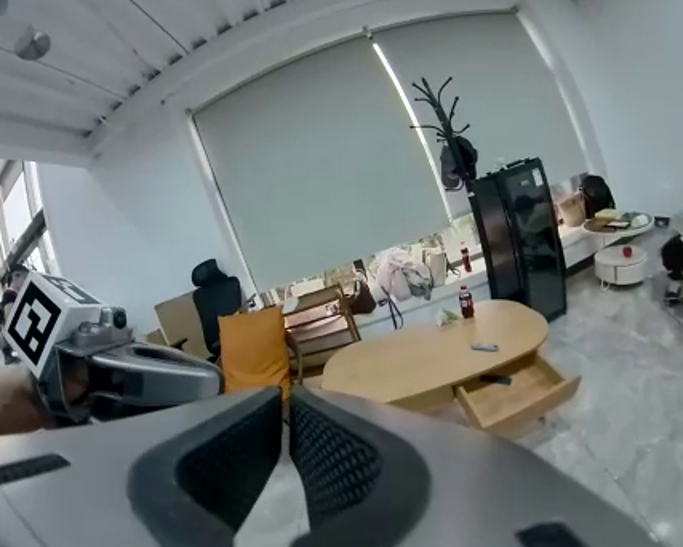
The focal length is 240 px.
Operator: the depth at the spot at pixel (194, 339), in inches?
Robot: The spot at pixel (194, 339) sits about 71.1 in away.
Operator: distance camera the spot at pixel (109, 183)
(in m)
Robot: The camera is 1.577 m from the spot at pixel (109, 183).
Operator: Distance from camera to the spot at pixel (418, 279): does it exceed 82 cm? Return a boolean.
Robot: True
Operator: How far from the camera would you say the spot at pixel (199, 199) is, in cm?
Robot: Maybe 166.2 cm.
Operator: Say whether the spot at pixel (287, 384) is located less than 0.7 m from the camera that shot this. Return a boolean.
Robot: False
